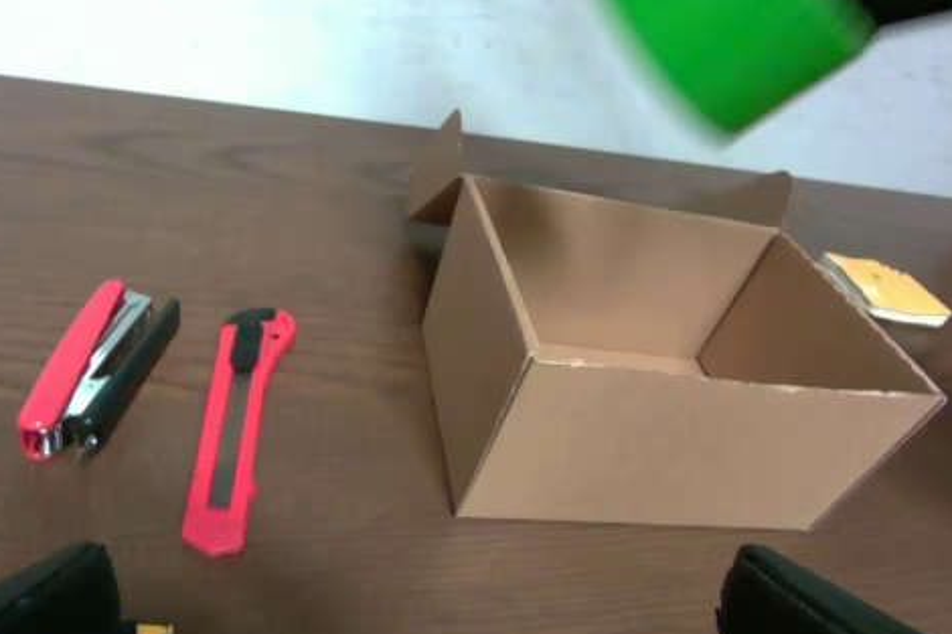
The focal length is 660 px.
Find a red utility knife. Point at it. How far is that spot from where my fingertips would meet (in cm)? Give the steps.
Where the fingertips would meet: pixel (408, 582), depth ≈ 9.5 cm
Red utility knife: pixel (258, 331), depth ≈ 34.1 cm
Ahead = object depth - fingertip depth = 34.1 - 9.5 = 24.6 cm
Right of the fingertips ≈ -8.1 cm
Down from the fingertips ≈ -4.3 cm
Total distance = sqrt(ahead^2 + right^2 + down^2) = sqrt(24.6^2 + (-8.1)^2 + (-4.3)^2) = 26.3 cm
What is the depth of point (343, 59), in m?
0.56
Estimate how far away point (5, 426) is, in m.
0.27
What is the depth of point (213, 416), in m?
0.30
